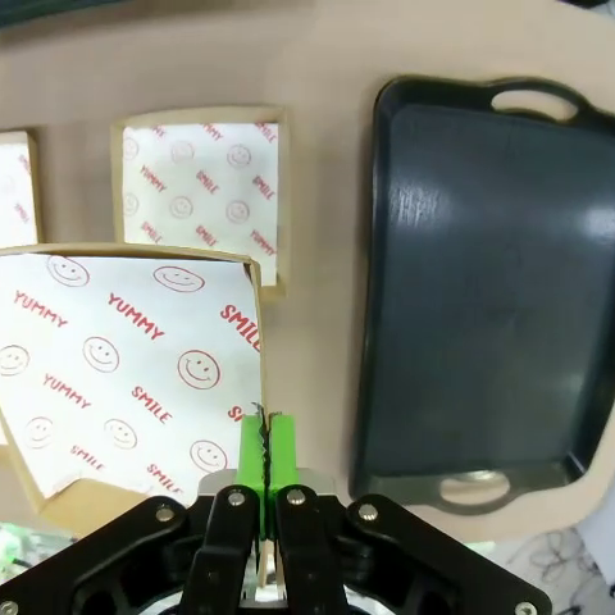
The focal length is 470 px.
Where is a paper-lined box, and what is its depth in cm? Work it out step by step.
Location: (199, 173)
Endpoints: (114, 204), (287, 201)
Apparent span = sqrt((287 - 114)^2 + (204 - 201)^2) = 173 px
Physical span ≈ 14.0 cm
Distance from the camera = focal length * physical span / apparent span = 470 * 14.0 / 173 = 38.0 cm
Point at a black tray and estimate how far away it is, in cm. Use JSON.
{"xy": [511, 218], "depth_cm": 34.9}
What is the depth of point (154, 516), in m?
0.095
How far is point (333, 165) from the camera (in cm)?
34.6
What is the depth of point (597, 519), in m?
1.475
